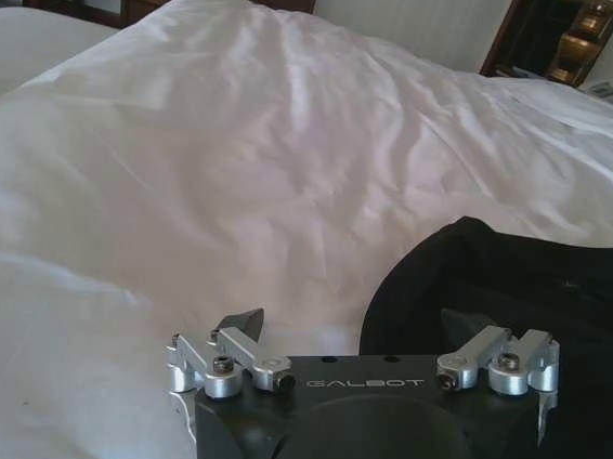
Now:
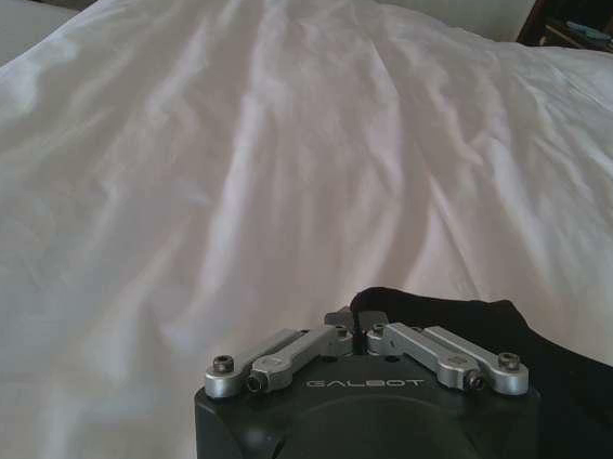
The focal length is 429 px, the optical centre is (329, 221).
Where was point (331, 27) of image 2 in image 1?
[334, 34]
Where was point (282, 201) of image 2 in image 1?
[329, 100]
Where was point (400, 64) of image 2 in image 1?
[388, 60]
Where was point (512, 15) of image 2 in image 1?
[469, 63]
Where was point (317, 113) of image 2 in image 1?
[339, 69]
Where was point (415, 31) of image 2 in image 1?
[395, 47]
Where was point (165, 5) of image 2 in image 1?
[215, 3]
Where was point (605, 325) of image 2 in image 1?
[533, 179]
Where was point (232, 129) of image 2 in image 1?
[287, 67]
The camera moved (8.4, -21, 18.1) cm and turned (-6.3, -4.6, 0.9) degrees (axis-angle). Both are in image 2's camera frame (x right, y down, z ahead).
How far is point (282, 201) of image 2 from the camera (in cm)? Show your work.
Same point in image 1: (329, 100)
Lens distortion: small
With the camera's turn undone = (329, 100) rotated by (6.3, 4.6, -0.9) degrees = (362, 46)
Parallax in y = 46 - 201 = -155 px
Pixels from centre = 46 - 221 = -175 px
Depth = (focal length * move down - pixels from centre * move ahead) / parallax = (429 * (-21) - (-175) * 18.1) / (-155) = (-9009 - (-3167.5)) / (-155) = -5841.5 / (-155) = 37.7 cm
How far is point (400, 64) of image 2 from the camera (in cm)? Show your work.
Same point in image 1: (388, 60)
Lens distortion: small
With the camera's turn undone = (388, 60) rotated by (6.3, 4.6, -0.9) degrees = (424, -1)
Parallax in y = -1 - 64 = -65 px
Pixels from centre = -1 - 221 = -222 px
Depth = (focal length * move down - pixels from centre * move ahead) / parallax = (429 * (-21) - (-222) * 18.1) / (-65) = (-9009 - (-4018.2)) / (-65) = -4990.8 / (-65) = 76.8 cm
